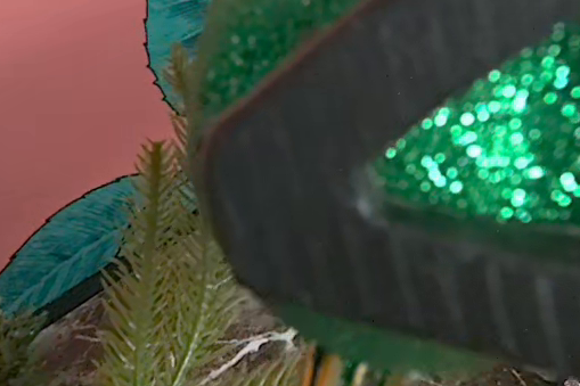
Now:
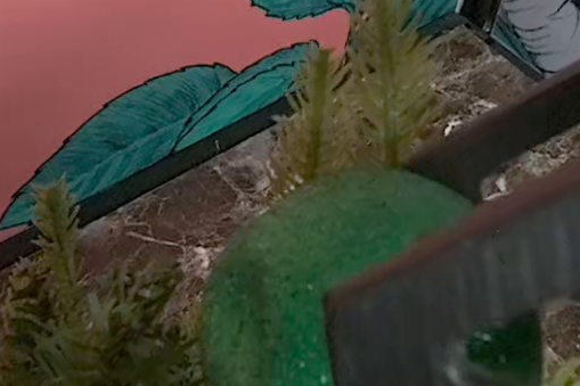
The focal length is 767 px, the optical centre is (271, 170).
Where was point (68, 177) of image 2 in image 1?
[18, 290]
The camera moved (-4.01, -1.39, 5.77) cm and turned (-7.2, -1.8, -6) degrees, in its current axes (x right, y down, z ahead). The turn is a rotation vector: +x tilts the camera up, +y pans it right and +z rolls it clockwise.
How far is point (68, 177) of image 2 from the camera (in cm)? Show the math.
Match in image 1: (18, 290)
Lens distortion: small, but non-square pixels can throw off triangulation
Depth ≈ 63.6 cm
